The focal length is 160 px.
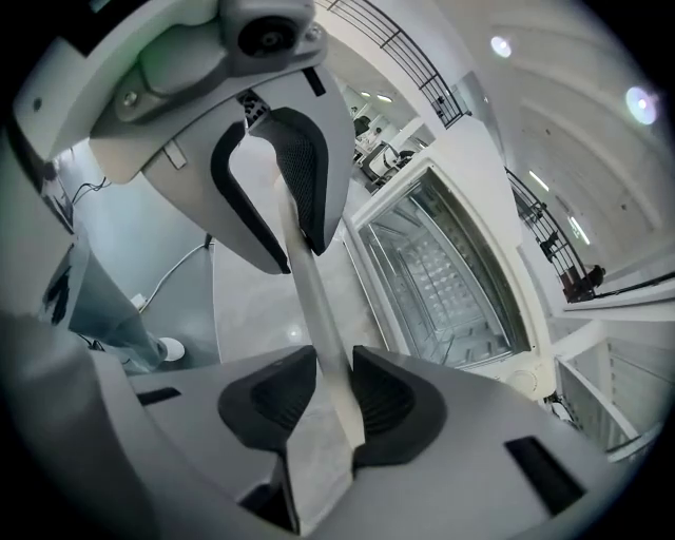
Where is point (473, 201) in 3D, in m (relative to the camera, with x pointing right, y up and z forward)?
(0.196, 0.092, 0.175)

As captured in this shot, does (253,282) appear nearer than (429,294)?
Yes

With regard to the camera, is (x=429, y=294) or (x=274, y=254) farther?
(x=429, y=294)

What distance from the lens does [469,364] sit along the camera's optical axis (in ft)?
0.607

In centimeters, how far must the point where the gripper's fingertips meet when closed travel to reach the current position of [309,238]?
7.5

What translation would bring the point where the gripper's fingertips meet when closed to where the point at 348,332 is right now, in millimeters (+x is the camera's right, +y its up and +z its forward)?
(31, -64, 163)

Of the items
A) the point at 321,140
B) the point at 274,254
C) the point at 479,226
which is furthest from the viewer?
the point at 479,226

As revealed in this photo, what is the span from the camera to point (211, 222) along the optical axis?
6.5 centimetres

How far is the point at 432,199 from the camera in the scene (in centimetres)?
26.2

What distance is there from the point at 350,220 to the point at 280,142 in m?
0.259

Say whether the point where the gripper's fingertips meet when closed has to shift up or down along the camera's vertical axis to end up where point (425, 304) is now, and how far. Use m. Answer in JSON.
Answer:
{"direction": "down", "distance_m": 0.062}

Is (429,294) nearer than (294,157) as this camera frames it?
No

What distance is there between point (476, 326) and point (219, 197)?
0.514 meters

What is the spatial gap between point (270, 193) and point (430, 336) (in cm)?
54.2

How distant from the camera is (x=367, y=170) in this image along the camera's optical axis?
163.87 inches

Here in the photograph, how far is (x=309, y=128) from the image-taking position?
2.45 inches

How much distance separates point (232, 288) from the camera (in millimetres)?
184

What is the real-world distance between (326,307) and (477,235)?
0.809ft

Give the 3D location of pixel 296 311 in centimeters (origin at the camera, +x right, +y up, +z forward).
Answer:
(-5.6, -6.6, 22.7)

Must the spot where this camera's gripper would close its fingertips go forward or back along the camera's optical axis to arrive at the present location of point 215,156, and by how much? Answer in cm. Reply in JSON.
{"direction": "back", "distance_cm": 5.5}

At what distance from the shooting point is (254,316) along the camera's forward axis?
0.185m

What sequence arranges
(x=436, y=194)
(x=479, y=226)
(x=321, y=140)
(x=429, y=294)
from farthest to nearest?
(x=429, y=294), (x=436, y=194), (x=479, y=226), (x=321, y=140)

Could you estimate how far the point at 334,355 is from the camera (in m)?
0.106

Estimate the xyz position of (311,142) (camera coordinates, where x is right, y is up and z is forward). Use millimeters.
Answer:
(-12, 64, 70)

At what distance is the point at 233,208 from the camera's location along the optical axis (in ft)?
0.222

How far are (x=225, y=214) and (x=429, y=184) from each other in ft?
1.044

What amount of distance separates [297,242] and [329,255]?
22.3 cm
